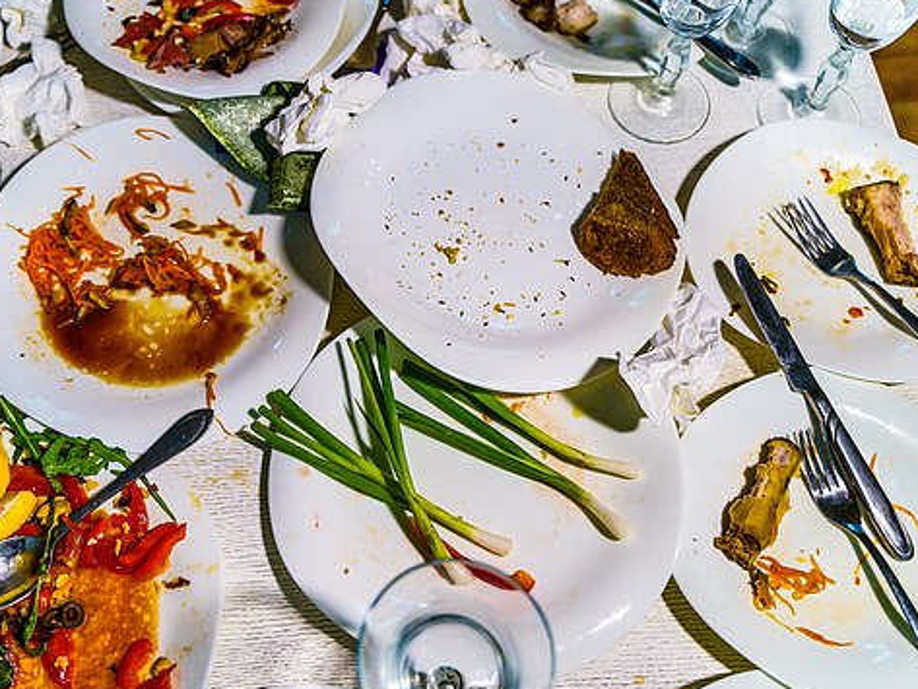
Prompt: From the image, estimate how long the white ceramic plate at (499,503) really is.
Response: around 23.6 centimetres

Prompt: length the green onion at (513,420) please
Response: 15.3 centimetres end to end.

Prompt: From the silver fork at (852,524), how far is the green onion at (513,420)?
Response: Estimated: 20.5 centimetres.

